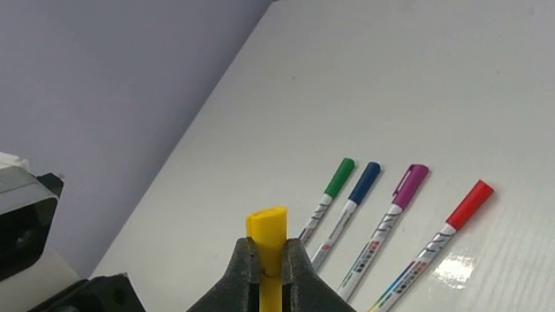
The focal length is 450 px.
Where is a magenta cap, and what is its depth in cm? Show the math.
Pixel: (408, 188)
Edges: (397, 204), (421, 165)
Size in pixels = √((421 - 397)² + (204 - 165)²) = 46 px
True size ≈ 3.9 cm
Distance = focal length × true size / size in pixels = 450 × 3.9 / 46 = 38.2 cm
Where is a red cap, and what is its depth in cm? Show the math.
Pixel: (481, 189)
Edges: (453, 226), (487, 184)
Size in pixels = √((487 - 453)² + (226 - 184)²) = 54 px
True size ≈ 3.8 cm
Distance = focal length × true size / size in pixels = 450 × 3.8 / 54 = 31.7 cm
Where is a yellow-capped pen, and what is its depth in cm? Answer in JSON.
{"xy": [266, 223], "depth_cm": 13.8}
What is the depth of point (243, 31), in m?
0.877
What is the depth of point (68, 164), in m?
0.723
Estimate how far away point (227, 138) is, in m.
0.669
